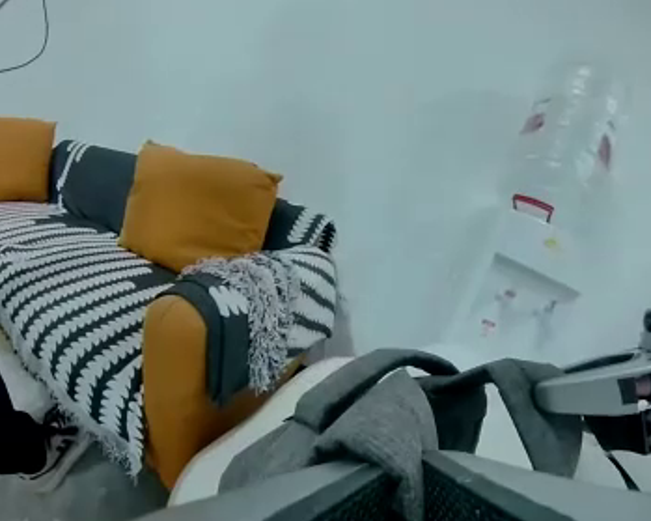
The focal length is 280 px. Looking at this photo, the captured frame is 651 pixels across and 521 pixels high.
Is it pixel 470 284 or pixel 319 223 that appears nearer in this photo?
pixel 470 284

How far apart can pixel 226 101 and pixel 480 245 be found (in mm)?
983

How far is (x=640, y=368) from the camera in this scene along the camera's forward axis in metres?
0.095

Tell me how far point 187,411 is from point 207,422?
1.63 inches

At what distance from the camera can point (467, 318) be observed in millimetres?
579

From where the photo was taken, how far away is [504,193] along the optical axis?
624 millimetres

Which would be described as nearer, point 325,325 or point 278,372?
point 278,372

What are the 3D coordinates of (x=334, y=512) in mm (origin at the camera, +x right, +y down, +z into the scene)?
(-2, 69, 61)

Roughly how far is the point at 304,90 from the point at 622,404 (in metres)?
1.092

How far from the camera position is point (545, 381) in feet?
0.492

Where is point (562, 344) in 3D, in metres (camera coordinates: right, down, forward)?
(0.569, 0.187, 0.501)

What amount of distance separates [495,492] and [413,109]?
98.0cm

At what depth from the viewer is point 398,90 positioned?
845mm

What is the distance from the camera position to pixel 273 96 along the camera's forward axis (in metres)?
0.963

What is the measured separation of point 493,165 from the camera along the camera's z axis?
0.770 meters

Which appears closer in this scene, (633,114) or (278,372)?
(278,372)

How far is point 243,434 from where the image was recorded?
1.266 ft

